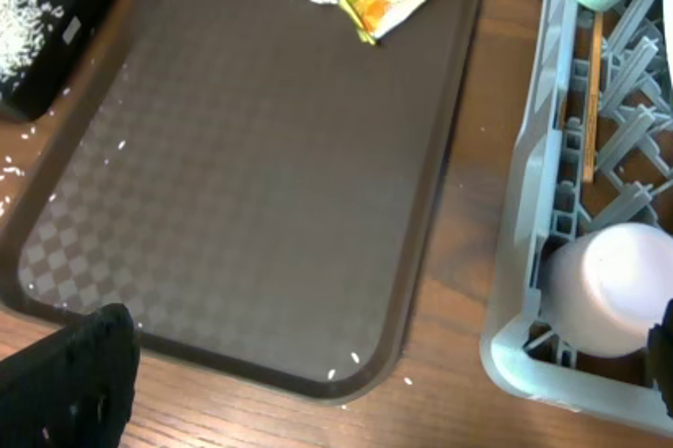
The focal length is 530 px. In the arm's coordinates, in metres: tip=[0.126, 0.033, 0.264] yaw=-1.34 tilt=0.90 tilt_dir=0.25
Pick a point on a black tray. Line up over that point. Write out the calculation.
Black tray: at (225, 204)
Spot straight below the gripper: (399, 401)
Gap right in the image: about -0.129 m
Gap up in the image: about 0.132 m
Image right, in the arm's axes = (cos(yaw), sin(yaw)) = (cos(-1.34), sin(-1.34)) = (0.229, -0.973)
Image up, in the arm's axes = (-sin(yaw), cos(yaw)) = (0.973, 0.229)
Move = gap right * image right + gap up * image up = -0.129 * (0.229, -0.973) + 0.132 * (0.973, 0.229) = (0.099, 0.156) m
Target = tip + move = (0.126, 0.033) + (0.099, 0.156) = (0.225, 0.189) m
Length of the move = sqrt(0.099^2 + 0.156^2) = 0.185 m
Lined up to begin with (within 0.02 m)? 0.185 >= 0.02, so no
